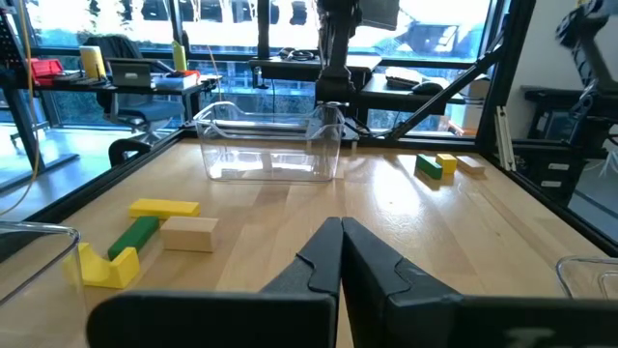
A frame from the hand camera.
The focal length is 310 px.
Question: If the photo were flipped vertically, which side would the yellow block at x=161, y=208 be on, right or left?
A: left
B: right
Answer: A

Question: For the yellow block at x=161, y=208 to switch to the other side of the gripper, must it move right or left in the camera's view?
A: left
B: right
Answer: B

